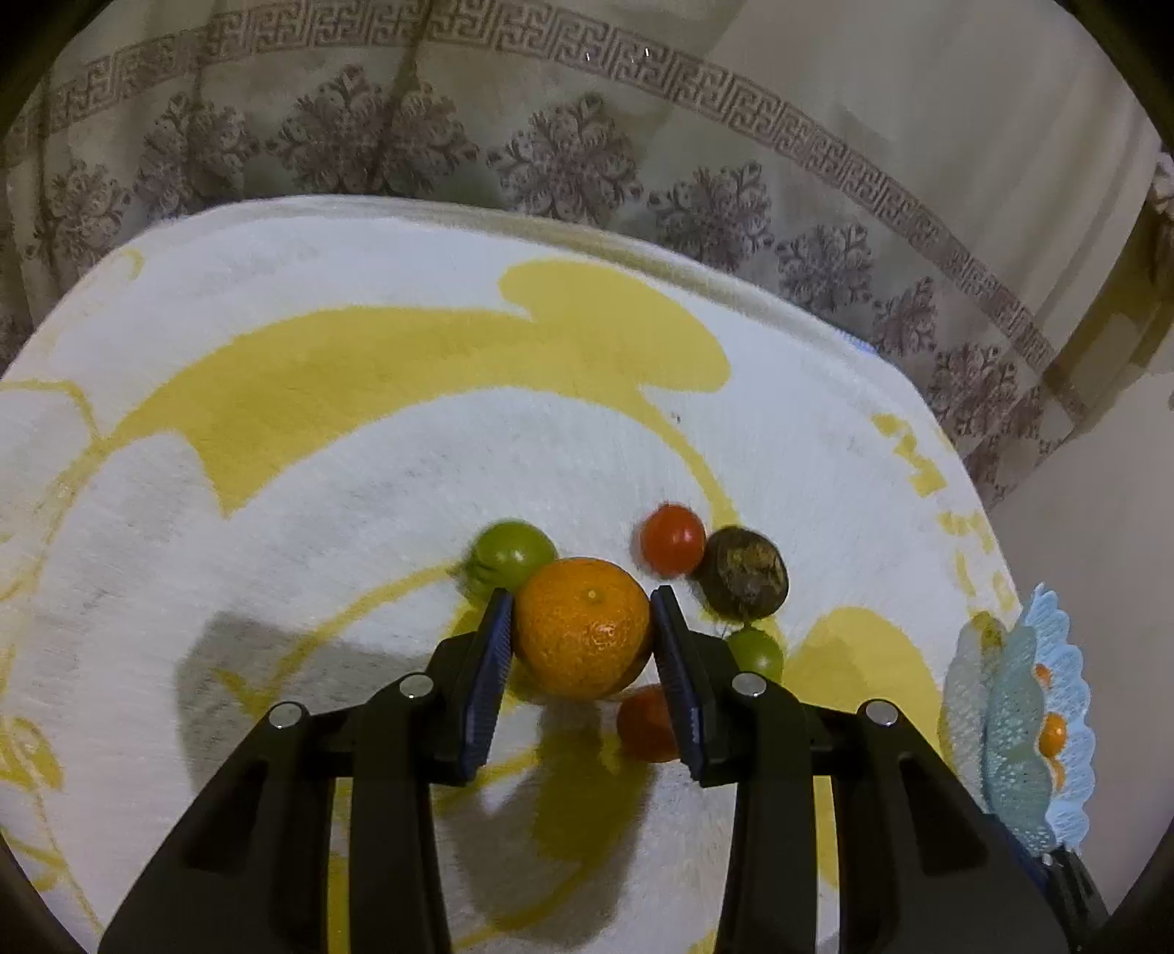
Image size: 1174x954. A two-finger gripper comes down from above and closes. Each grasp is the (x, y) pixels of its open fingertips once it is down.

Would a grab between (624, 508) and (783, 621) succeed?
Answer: Yes

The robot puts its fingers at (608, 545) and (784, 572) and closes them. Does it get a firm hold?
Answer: Yes

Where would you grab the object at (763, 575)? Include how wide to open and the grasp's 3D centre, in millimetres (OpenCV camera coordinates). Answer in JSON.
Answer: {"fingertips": [[693, 617], [725, 514]], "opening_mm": 55, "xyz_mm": [53, 31, 178]}

